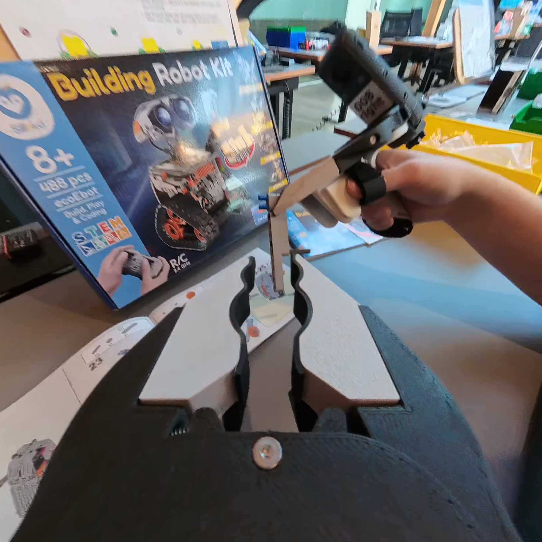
Q1. which of the blue robot kit box at x=139, y=144 and the beam at x=278, y=259 does the camera see from farther away
A1. the blue robot kit box

Q2. I wonder if the point at x=442, y=81 is further away from the camera than the point at x=210, y=164. (Y/N)
A2. Y

Q3. How much distance separates the camera from the point at x=203, y=296 (mm)? A rough figure will do.
A3. 101 millimetres

Q4. Between the blue robot kit box at x=139, y=144 and the beam at x=278, y=259, how far is it (mm)? A rough figure will do.
A4. 198 millimetres

Q5. Next, the distance between the point at x=210, y=164 and the point at x=132, y=208. Measure in mm. A rough figure will do.
A5. 112 millimetres

